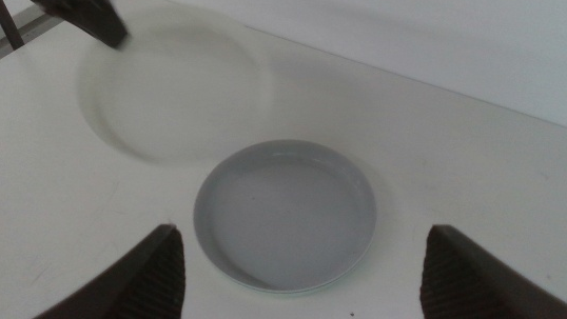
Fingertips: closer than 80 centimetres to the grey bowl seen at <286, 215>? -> Yes.
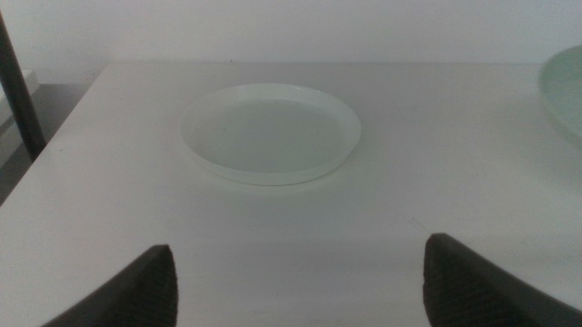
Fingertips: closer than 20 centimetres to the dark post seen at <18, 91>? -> No.
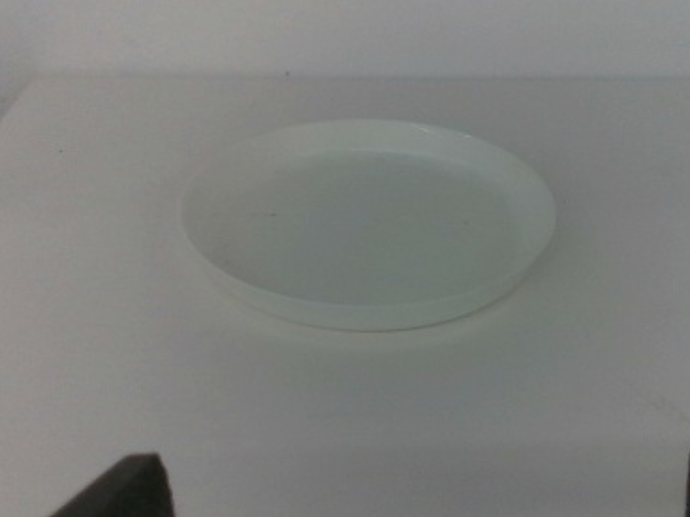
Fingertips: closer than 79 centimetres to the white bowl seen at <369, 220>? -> Yes.
